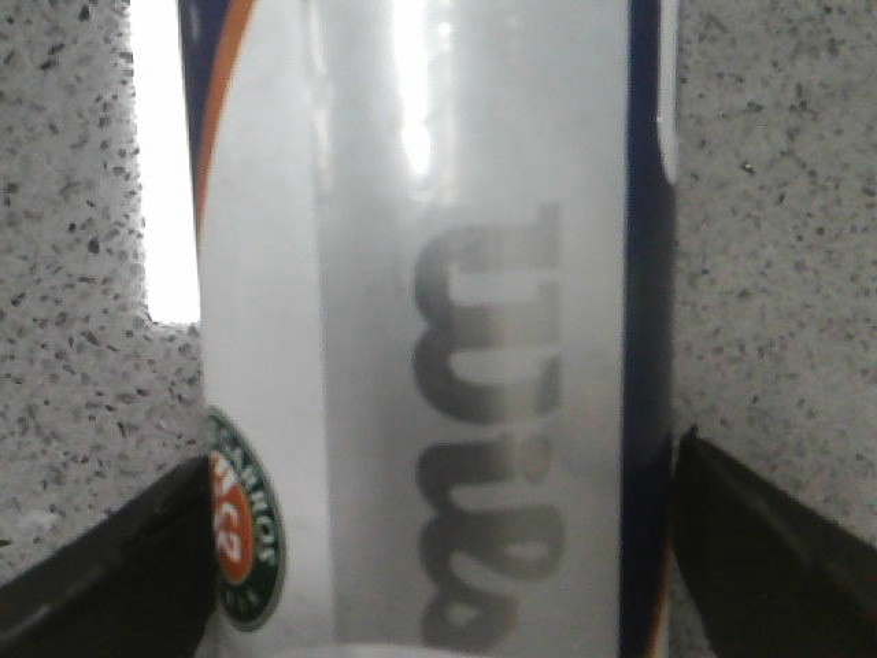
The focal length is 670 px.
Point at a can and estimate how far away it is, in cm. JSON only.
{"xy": [433, 188], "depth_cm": 7.4}
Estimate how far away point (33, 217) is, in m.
0.133
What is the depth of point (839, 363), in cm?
16.3
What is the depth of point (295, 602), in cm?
8.3
